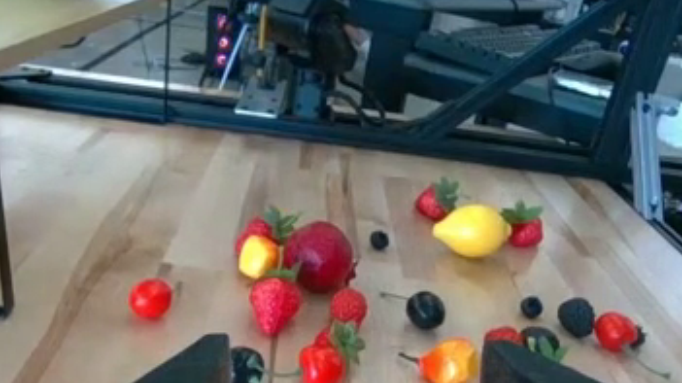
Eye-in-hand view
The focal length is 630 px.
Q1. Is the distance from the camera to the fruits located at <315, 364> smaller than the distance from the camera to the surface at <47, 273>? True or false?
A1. True.

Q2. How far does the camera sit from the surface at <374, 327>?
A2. 42.4 centimetres.

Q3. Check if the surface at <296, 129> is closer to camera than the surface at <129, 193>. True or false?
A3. False.

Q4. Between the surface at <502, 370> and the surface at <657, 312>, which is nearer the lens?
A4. The surface at <502, 370>.

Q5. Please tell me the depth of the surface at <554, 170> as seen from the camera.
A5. 76.6 centimetres.

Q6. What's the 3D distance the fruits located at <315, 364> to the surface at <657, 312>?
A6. 30.4 centimetres.

